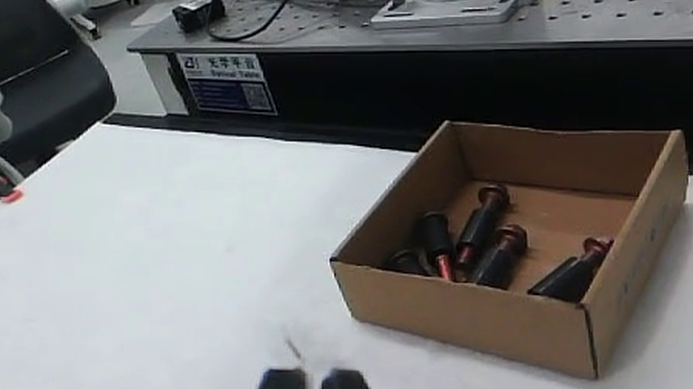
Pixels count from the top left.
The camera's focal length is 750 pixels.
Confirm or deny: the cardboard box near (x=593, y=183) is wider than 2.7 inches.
Yes.
